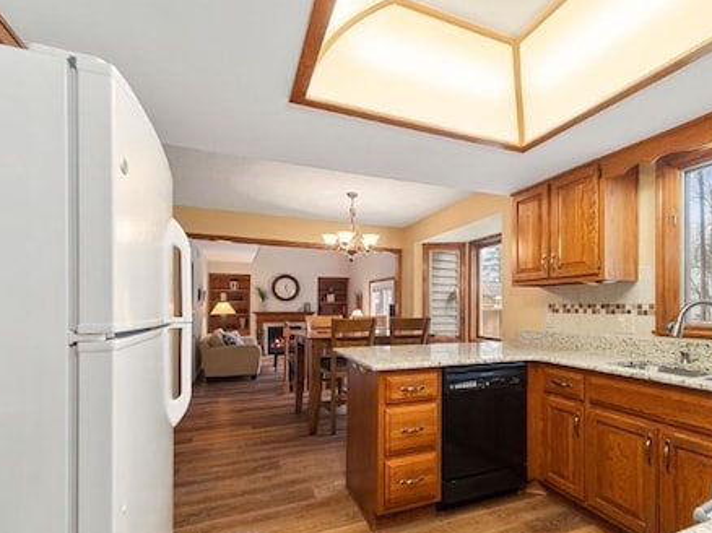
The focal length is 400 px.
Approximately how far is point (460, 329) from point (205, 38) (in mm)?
4056

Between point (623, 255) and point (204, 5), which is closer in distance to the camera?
point (204, 5)

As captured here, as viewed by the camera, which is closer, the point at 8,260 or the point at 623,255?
the point at 8,260

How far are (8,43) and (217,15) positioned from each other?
75 cm

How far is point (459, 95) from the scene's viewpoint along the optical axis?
2.24 meters

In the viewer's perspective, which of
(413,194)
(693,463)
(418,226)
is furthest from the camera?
(418,226)

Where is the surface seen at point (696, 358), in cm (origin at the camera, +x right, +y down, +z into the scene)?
(185, 50, 186)

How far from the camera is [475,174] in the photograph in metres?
2.86

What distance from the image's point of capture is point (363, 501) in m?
2.17

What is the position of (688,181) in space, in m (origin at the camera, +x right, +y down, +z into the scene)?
(1.97, -0.50, 2.14)

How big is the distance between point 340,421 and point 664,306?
10.4ft

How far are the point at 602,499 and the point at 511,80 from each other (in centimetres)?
230

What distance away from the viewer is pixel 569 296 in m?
2.81

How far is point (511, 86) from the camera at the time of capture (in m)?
2.26

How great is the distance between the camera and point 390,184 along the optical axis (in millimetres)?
4095

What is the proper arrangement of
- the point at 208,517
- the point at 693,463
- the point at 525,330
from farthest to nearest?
1. the point at 525,330
2. the point at 208,517
3. the point at 693,463

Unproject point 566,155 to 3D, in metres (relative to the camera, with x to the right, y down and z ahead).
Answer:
(1.32, -0.68, 2.39)

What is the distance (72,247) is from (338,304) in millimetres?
10670

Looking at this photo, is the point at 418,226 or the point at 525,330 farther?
the point at 418,226

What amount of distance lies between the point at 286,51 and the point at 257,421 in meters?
3.57

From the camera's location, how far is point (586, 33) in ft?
6.04

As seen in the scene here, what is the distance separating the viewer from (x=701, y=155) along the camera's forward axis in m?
2.03

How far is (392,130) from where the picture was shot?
227 centimetres
